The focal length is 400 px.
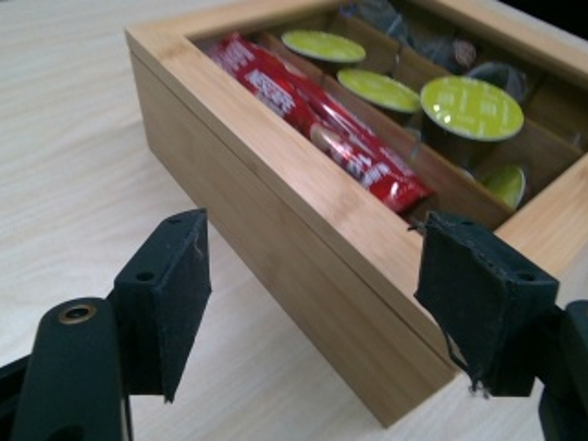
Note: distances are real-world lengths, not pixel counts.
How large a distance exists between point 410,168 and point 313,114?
0.06 metres

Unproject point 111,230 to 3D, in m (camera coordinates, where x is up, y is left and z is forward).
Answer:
(-0.006, 0.109, 0.234)

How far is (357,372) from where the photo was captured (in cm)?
17.8

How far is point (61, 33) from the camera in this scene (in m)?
0.37

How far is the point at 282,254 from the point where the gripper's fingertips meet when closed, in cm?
7.4

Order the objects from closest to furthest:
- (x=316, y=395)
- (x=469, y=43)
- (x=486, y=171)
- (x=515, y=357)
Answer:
(x=515, y=357) < (x=316, y=395) < (x=486, y=171) < (x=469, y=43)

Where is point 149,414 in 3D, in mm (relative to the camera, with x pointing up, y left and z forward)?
(-86, 64, 175)

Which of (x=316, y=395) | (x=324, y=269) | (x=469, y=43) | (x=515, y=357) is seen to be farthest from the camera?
(x=469, y=43)

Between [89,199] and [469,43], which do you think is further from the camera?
[469,43]

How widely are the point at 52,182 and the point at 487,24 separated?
308 millimetres

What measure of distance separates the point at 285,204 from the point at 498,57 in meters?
0.21

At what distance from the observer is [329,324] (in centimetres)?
17.9

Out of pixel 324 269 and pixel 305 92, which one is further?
pixel 305 92

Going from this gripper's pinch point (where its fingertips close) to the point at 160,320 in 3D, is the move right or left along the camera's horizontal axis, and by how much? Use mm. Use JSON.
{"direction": "left", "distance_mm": 30}

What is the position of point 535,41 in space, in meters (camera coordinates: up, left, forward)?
(0.115, -0.154, 0.258)

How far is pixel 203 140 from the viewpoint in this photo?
0.653 ft

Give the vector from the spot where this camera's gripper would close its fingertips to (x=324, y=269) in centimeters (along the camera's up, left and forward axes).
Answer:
(-1.2, -0.6, 4.7)

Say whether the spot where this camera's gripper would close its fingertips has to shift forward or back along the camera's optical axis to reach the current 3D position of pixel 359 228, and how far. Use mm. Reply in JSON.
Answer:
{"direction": "forward", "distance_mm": 29}

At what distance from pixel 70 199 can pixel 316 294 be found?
172 millimetres

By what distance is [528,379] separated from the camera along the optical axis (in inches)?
2.87

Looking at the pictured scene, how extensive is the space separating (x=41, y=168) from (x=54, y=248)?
2.77 inches

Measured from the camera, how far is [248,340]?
202 millimetres

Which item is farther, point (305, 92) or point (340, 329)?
point (305, 92)

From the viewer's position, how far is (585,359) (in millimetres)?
58

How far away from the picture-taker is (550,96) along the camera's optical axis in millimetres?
263

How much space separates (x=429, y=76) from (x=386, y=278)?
171 mm

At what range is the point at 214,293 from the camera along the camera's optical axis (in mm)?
216
